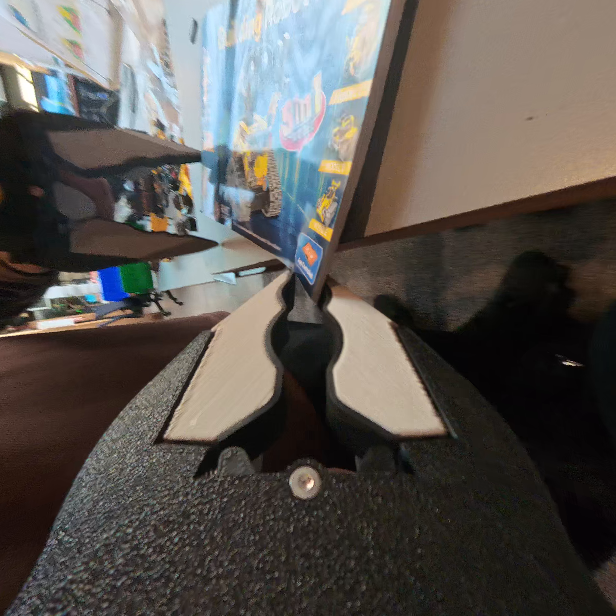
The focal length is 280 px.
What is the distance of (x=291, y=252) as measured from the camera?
14.3 centimetres

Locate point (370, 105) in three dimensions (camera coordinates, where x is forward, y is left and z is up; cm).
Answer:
(9.1, -2.0, 6.7)

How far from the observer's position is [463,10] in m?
0.072

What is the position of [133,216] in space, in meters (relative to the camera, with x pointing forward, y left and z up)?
(0.820, 0.515, 0.274)

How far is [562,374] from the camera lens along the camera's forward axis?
0.459 m

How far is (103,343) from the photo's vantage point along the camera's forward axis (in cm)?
29.4

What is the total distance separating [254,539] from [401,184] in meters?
0.102

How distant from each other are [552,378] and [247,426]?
56.7 centimetres

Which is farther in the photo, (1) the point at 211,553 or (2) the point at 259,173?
(2) the point at 259,173

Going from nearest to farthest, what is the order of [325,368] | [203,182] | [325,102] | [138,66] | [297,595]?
1. [297,595]
2. [325,102]
3. [203,182]
4. [325,368]
5. [138,66]

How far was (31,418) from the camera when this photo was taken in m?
0.217

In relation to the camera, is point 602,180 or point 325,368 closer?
point 602,180

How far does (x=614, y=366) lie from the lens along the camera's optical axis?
0.904ft

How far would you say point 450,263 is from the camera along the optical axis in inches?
33.17

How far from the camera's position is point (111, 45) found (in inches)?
24.89

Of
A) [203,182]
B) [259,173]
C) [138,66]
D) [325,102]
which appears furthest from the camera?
[138,66]

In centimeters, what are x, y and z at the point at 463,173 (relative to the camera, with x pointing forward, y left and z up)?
(7.9, -4.4, 3.9)

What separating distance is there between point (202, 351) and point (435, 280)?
92.2cm

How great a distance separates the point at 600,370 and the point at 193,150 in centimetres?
44.1

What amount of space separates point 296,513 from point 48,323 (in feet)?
15.315

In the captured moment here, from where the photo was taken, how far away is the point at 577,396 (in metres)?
0.428

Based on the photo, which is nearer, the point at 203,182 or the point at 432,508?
the point at 432,508

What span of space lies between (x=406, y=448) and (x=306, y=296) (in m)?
1.428
